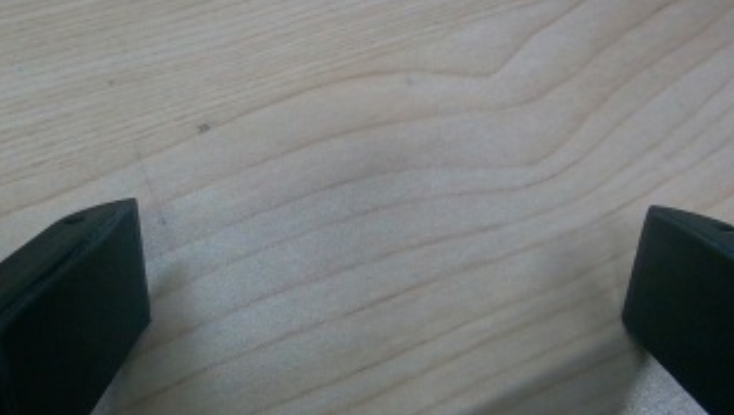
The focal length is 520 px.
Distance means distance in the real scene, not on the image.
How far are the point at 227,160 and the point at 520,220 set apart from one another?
63 mm

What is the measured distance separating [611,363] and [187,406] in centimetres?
7.7

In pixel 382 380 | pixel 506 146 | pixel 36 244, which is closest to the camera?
pixel 36 244

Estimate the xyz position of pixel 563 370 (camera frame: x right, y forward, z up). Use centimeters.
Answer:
(3.6, 9.6, -3.0)

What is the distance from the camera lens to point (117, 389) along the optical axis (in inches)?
3.51

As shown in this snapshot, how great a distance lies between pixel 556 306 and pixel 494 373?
0.02 meters

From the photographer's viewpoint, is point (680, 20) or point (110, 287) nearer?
point (110, 287)

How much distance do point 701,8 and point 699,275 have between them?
0.10 m

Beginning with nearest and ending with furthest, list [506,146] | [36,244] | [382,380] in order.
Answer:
[36,244] < [382,380] < [506,146]

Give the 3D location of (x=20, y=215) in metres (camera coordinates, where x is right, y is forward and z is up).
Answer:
(-0.071, 0.102, -0.002)

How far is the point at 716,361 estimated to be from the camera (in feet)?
0.24

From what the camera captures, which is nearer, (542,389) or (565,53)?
(542,389)

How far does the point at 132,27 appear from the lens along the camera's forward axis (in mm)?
125

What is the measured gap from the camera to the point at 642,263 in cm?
8.6

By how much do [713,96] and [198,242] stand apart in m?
0.12

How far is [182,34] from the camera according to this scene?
4.91 inches

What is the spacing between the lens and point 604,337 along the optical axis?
0.325 feet

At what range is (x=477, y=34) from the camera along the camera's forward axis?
13.0 cm

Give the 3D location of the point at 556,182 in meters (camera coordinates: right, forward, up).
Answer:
(0.040, 0.113, 0.005)

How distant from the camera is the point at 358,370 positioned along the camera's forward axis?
0.09 m

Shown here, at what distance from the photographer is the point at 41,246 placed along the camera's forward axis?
0.226 feet

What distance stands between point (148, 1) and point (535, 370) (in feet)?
0.41

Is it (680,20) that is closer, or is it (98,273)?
(98,273)
